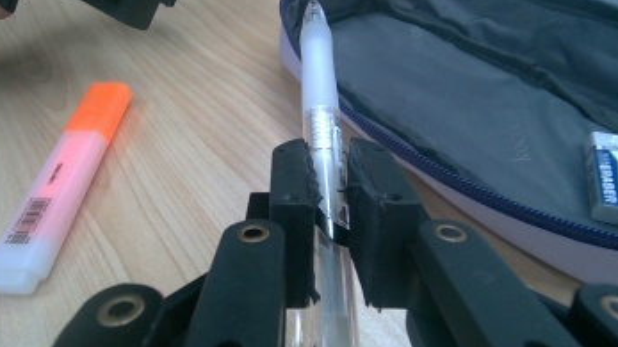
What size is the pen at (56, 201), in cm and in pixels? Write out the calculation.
Actual size: about 12.0 cm
Edge pixels: (2, 293), (125, 86)
Size in pixels = sqrt((125 - 2)^2 + (293 - 86)^2) = 241 px
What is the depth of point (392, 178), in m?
0.078
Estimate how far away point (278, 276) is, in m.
0.058
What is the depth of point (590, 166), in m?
0.170
